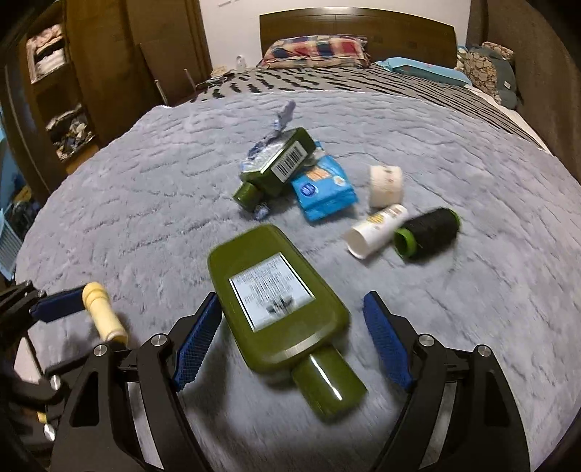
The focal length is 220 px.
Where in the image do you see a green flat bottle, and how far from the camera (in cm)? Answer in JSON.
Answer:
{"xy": [279, 301], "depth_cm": 9.4}

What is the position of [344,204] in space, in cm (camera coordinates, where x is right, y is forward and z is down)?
(4.1, 16.1, -2.6)

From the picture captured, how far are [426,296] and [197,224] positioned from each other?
18.4 centimetres

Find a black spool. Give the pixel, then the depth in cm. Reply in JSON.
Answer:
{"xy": [429, 232], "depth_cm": 12.3}

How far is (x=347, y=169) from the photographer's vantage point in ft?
0.693

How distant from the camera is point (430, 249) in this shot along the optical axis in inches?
4.95

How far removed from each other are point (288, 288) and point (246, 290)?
0.020 meters

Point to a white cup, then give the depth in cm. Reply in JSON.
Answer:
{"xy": [386, 183], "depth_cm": 14.8}

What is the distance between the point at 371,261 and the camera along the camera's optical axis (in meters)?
0.137

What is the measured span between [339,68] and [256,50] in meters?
0.871

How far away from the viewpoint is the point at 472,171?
0.195 meters

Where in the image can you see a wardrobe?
[61, 90]

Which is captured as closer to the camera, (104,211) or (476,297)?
(476,297)

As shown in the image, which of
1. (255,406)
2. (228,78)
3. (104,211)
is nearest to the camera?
(255,406)

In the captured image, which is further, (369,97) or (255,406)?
(369,97)

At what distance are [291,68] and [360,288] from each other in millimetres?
1400

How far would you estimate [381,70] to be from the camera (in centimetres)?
90.0

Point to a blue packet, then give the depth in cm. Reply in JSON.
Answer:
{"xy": [322, 189], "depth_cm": 16.4}

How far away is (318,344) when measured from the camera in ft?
0.262

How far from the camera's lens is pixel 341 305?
9.0 cm

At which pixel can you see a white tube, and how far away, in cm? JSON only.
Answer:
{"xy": [376, 230], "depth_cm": 13.2}

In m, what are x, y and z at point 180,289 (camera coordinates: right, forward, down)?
(-0.077, 0.141, 0.035)

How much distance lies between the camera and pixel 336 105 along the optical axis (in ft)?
1.225
